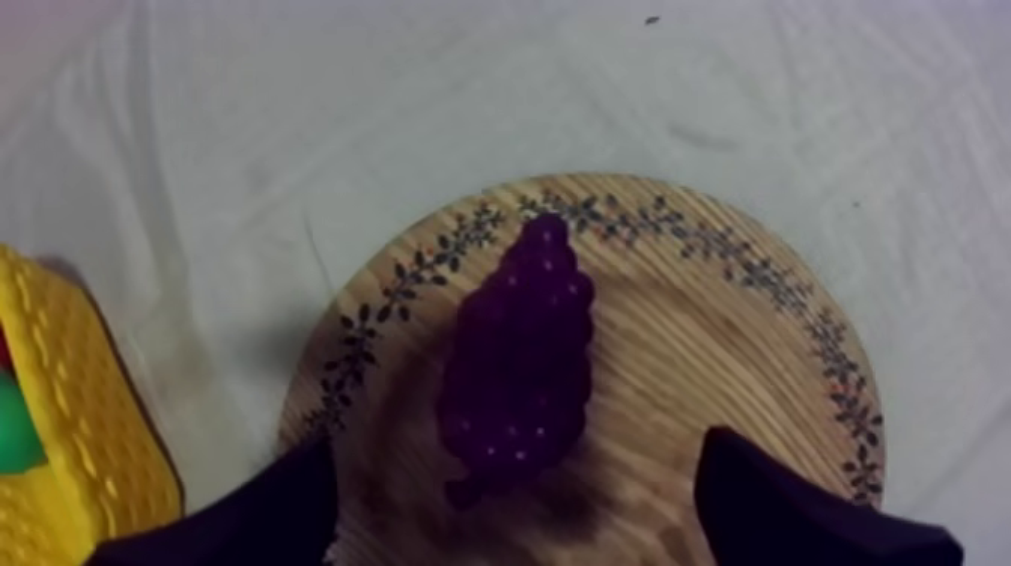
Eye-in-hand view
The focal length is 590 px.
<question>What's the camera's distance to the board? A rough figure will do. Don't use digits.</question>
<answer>eleven inches</answer>
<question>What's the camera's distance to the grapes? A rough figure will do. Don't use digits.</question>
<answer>eleven inches</answer>
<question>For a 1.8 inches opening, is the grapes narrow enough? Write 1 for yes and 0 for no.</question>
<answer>0</answer>
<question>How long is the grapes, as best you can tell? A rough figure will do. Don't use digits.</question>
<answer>six inches</answer>
